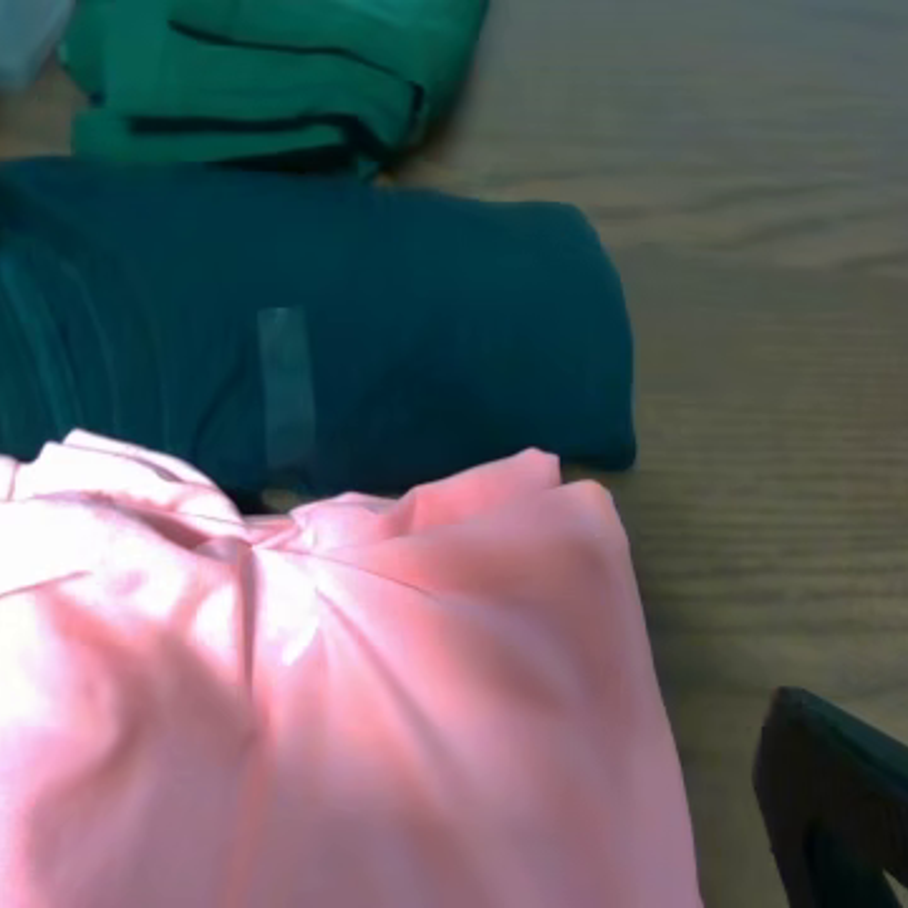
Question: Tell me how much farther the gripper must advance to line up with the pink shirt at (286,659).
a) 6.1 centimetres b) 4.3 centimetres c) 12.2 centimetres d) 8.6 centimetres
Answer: a)

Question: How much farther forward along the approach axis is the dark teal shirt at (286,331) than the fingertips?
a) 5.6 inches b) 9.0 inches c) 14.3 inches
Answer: a)

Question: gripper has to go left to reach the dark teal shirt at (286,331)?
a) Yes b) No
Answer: a)

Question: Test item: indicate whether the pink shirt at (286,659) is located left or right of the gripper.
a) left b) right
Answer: a)

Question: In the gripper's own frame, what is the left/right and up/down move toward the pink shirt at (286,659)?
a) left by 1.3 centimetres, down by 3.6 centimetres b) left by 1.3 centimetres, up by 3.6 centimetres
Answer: a)

